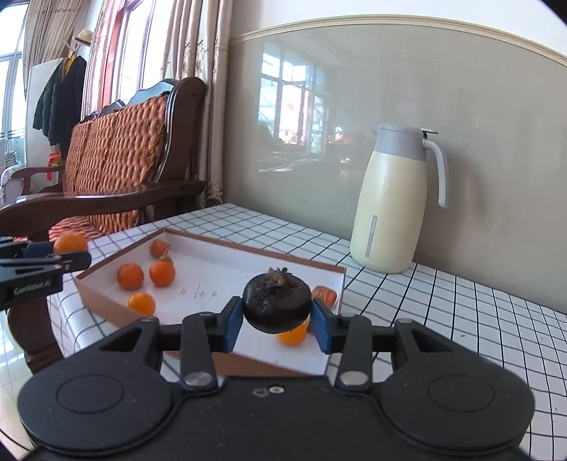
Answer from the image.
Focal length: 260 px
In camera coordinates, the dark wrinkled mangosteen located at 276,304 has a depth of 12.9 cm.
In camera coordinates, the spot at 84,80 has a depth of 145.8 cm.
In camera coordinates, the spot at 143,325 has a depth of 8.1 cm.
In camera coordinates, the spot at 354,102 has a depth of 54.5 cm.
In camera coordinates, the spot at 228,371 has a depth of 22.7 cm.
